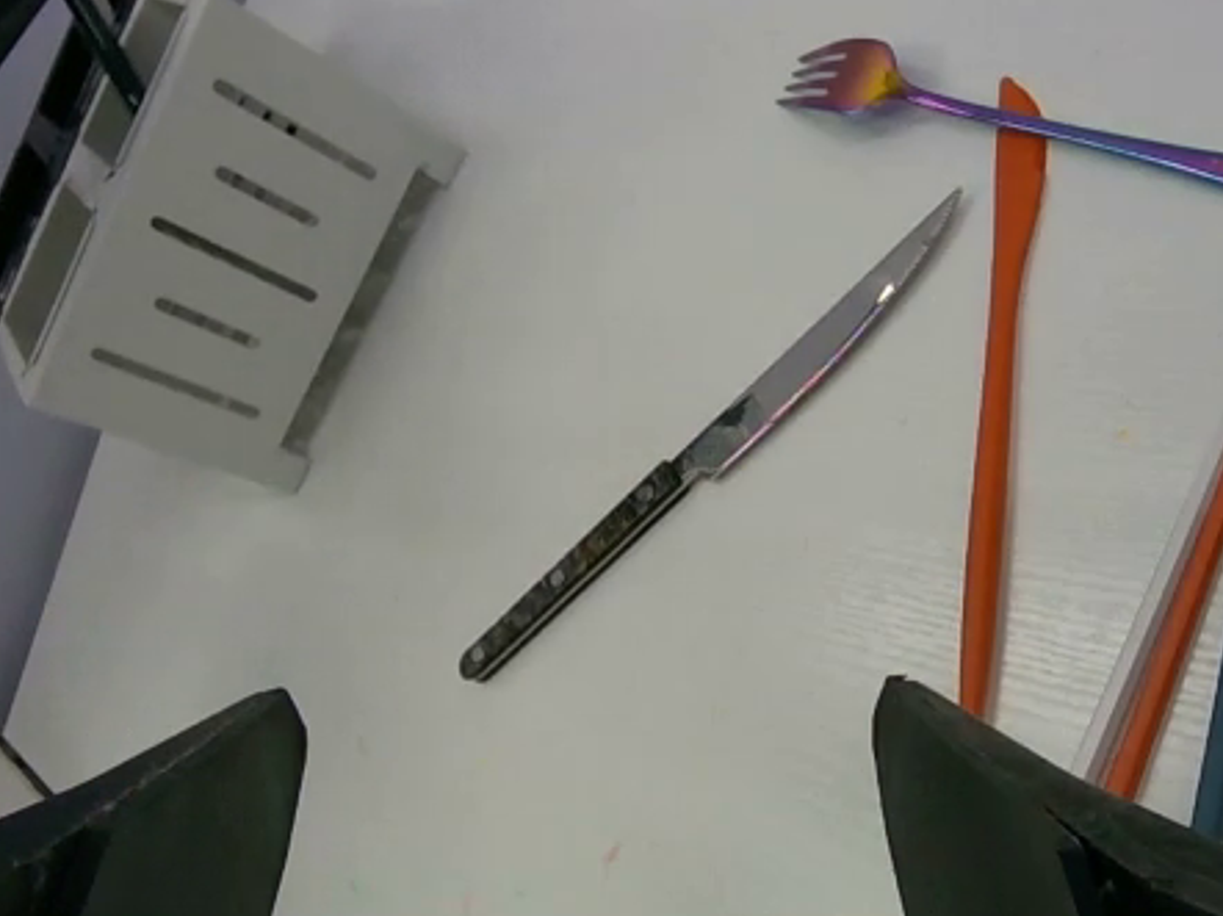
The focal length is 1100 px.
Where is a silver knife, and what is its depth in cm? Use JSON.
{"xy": [825, 344], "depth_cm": 32.8}
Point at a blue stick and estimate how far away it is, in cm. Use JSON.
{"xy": [1213, 806], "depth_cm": 22.5}
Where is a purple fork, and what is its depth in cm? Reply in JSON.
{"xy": [850, 76], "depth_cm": 33.0}
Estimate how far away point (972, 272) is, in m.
0.302
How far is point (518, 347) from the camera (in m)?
0.444
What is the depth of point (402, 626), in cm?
45.1
